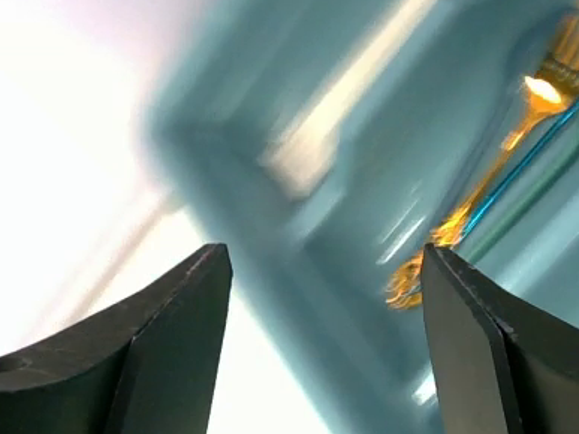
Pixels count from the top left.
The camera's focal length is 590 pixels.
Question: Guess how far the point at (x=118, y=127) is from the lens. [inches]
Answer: About 18.5 inches.

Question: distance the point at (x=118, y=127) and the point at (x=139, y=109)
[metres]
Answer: About 0.022 metres.

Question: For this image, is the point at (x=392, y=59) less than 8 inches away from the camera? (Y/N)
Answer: N.

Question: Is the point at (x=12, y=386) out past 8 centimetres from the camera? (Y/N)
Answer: N.

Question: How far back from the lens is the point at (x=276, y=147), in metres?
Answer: About 0.439 metres.

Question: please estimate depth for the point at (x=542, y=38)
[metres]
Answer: About 0.313 metres.

